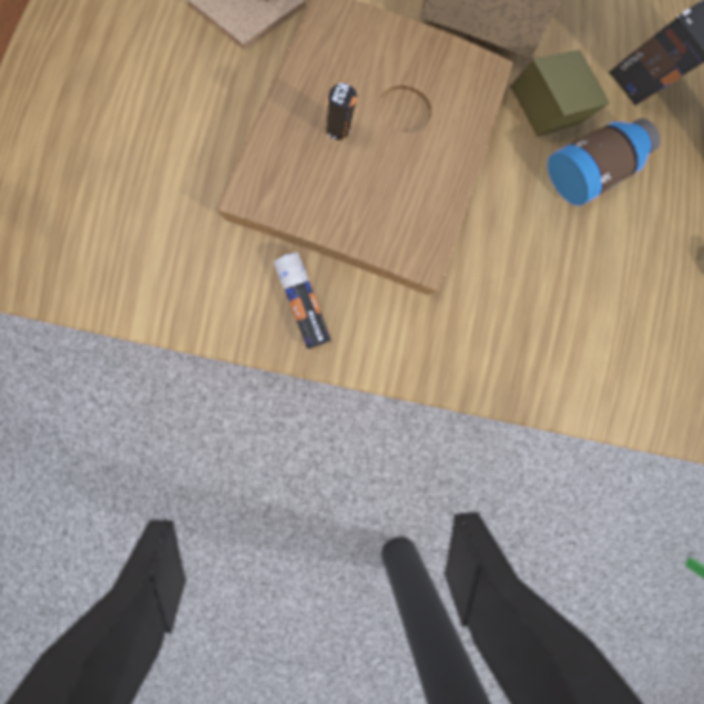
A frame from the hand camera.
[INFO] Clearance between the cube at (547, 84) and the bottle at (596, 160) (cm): 1.2
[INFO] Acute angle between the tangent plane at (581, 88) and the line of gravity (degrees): 90
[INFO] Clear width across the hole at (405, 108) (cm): 3.8
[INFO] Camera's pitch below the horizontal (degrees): 84
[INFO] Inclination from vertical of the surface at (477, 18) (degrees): 28
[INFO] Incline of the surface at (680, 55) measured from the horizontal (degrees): 90
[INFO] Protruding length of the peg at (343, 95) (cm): 5.3
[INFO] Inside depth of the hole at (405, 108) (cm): 0.6
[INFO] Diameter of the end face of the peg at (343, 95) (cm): 1.6
